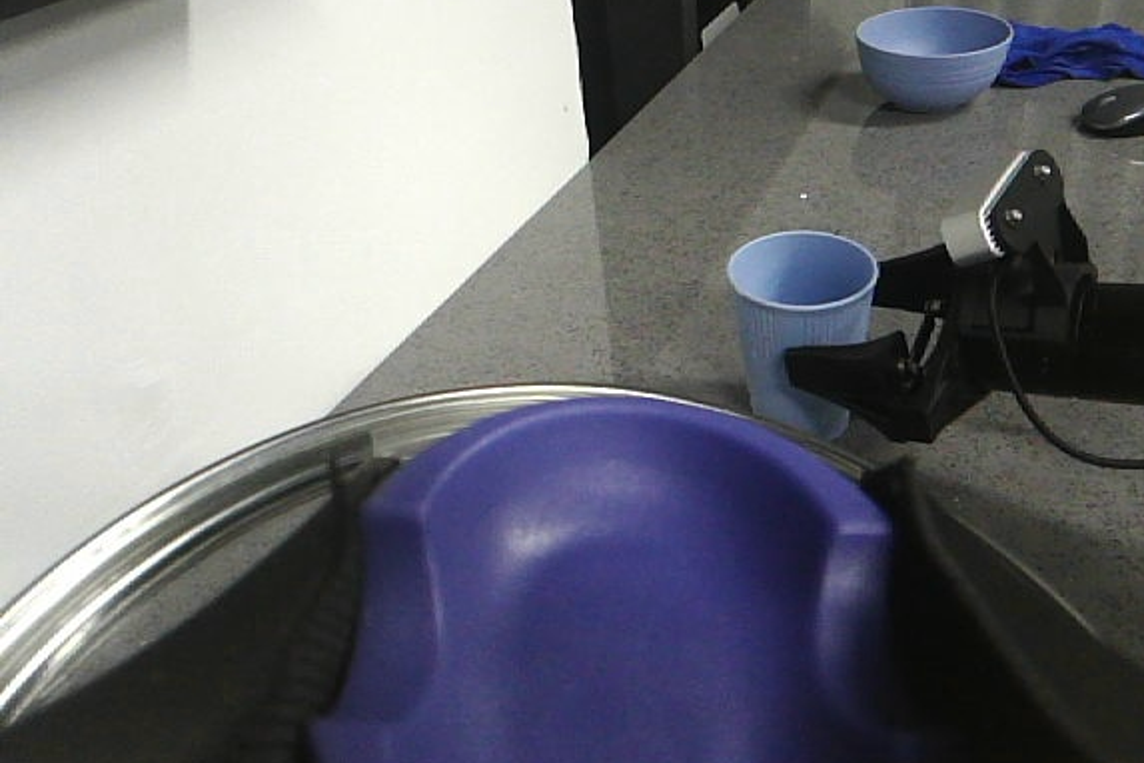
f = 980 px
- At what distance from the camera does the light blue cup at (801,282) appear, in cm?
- 54.6 centimetres, roughly.
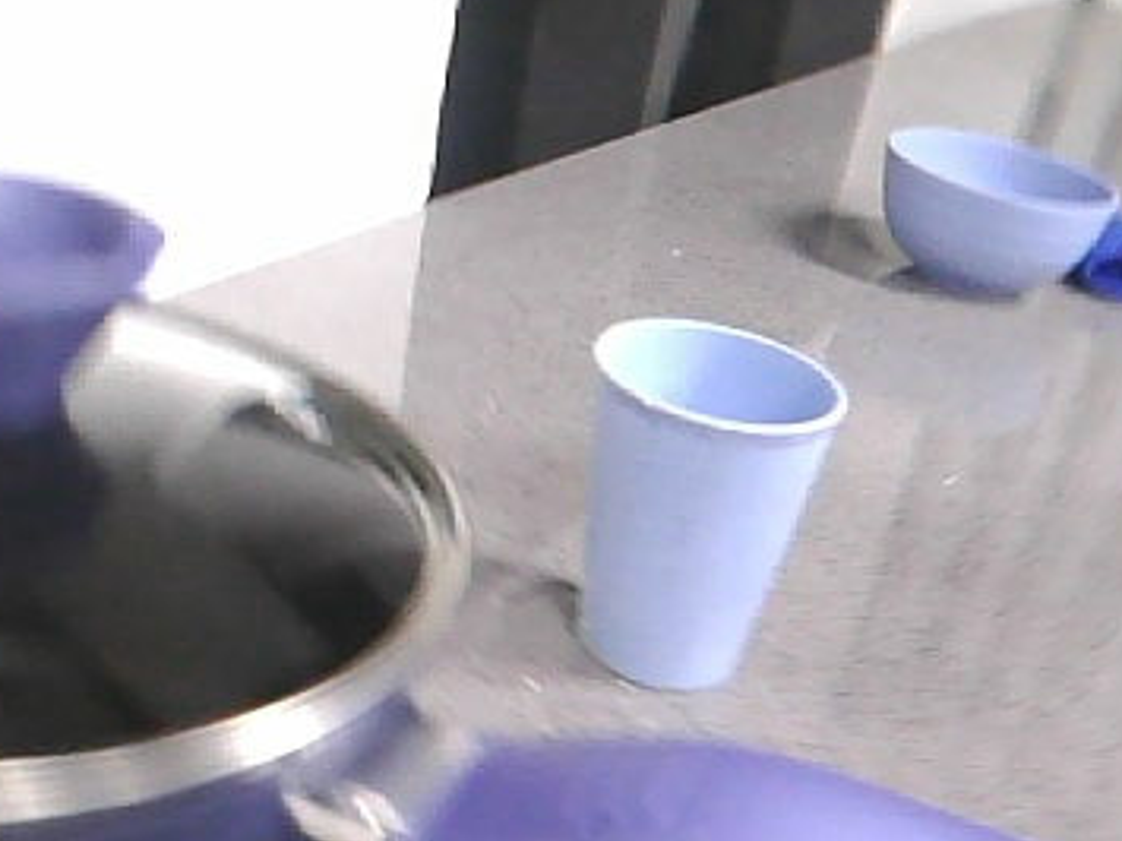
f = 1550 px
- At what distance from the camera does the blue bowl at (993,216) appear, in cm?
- 90.3 centimetres, roughly.
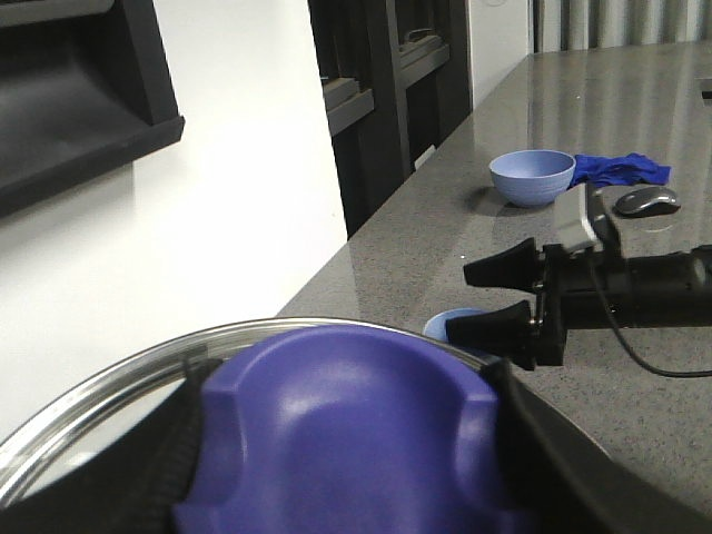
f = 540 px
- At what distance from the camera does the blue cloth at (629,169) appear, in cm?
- 97.4 centimetres, roughly.
